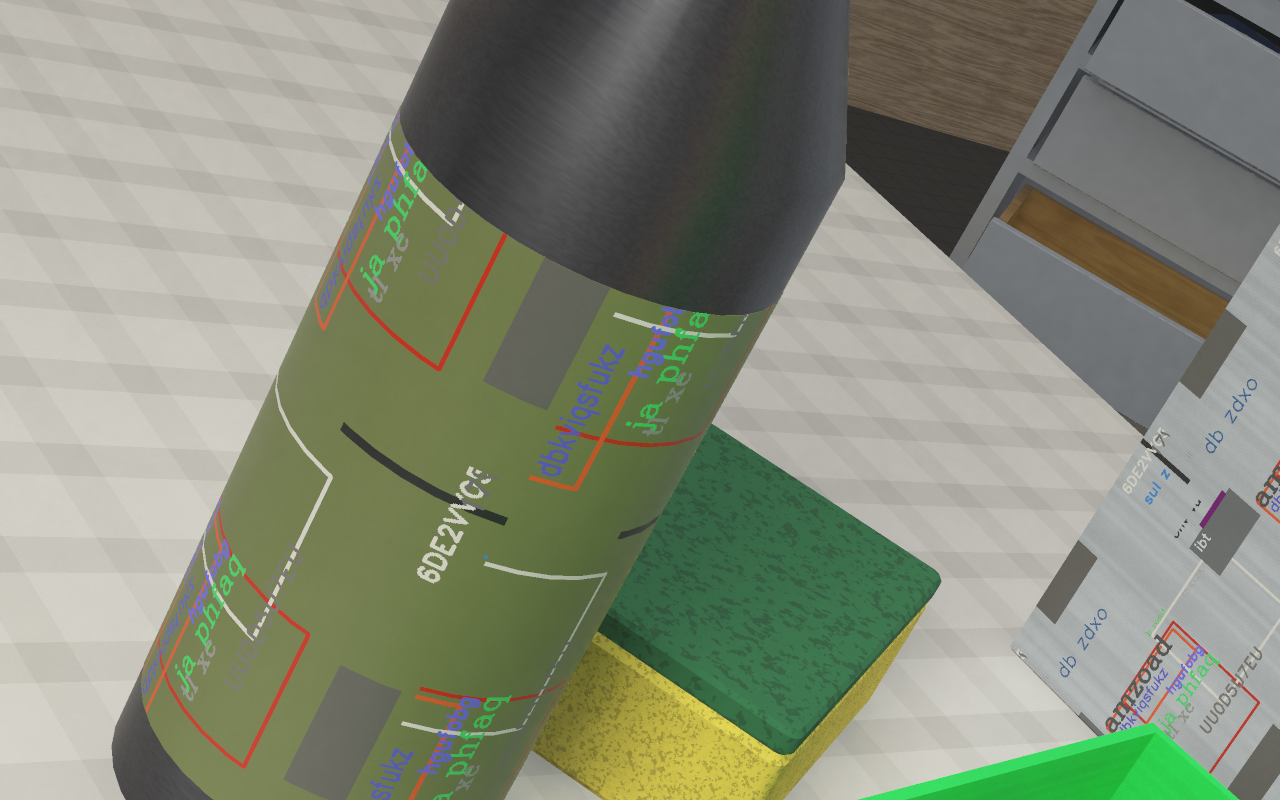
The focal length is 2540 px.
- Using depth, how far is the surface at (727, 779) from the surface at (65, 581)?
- About 0.133m.
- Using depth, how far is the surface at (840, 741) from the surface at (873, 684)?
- About 0.015m.
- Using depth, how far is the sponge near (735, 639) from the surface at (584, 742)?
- About 0.036m.
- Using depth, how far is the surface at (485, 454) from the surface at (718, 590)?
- About 0.137m.
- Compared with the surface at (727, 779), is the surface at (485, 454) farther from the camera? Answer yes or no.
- No.
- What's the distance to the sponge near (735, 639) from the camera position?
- About 0.506m.
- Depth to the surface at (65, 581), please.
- About 0.487m.
